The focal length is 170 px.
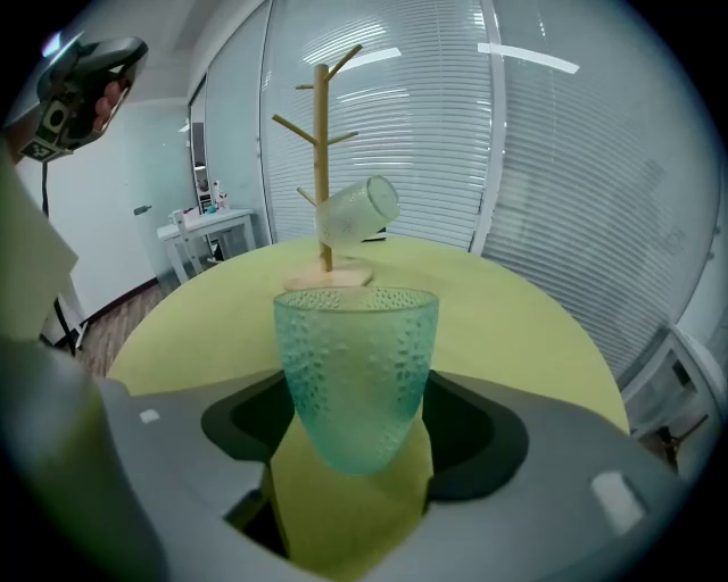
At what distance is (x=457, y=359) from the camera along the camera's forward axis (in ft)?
0.512

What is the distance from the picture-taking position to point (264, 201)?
34.80 inches

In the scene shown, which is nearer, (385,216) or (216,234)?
(385,216)

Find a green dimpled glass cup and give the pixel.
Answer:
(356, 375)

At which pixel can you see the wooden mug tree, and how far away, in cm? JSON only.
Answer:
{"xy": [323, 138], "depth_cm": 19.0}

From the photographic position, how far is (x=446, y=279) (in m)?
0.310

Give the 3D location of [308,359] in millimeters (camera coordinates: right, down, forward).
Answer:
(-21, 30, 65)

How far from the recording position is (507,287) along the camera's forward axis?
0.287 m

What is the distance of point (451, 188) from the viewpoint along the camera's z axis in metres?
0.452

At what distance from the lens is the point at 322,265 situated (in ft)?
0.975

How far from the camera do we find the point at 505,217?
395 mm

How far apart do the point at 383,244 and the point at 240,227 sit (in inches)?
45.86

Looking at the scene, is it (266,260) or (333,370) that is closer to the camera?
(333,370)

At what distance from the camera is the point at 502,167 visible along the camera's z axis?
13.10 inches

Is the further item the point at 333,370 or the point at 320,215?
the point at 320,215

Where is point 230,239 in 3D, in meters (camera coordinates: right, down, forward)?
(-1.231, -0.448, 1.356)

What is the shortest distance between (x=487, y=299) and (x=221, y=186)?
1420 millimetres

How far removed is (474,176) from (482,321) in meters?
0.452

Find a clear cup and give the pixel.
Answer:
[358, 209]

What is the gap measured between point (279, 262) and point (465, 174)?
1.881 feet
